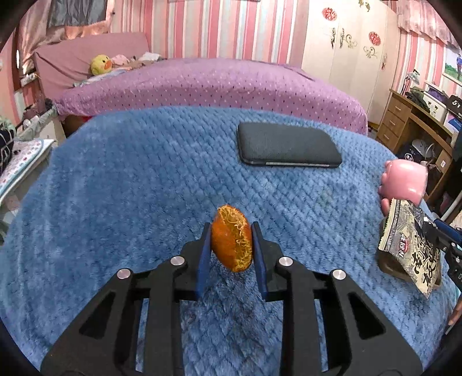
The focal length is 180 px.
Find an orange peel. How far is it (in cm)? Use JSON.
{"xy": [231, 239], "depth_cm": 10.3}
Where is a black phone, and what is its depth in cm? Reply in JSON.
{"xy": [289, 147], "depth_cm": 22.7}
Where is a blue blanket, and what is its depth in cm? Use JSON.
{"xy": [130, 173], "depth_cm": 18.9}
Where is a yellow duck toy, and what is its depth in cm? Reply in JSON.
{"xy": [100, 65], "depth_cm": 102.5}
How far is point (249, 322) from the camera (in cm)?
9.8
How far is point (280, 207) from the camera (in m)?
0.18
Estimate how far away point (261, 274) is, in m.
0.07
